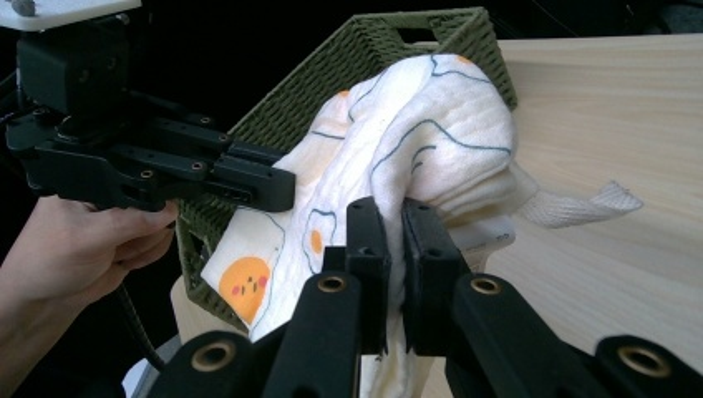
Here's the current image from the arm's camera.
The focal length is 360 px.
The range from the camera to the cloth near 413,131 is 10.6 cm.
The range from the camera to pixel 544,32 is 128.5 cm.
The range from the camera to pixel 617,78 is 35.5 cm.
The range from the camera to pixel 529,63 is 44.4 cm.
The range from the camera to pixel 295,191 is 18.5 cm.
The range from the camera to pixel 506,274 is 29.3 cm.
Between pixel 587,113 and pixel 226,194, the one lying at greater depth is pixel 587,113.
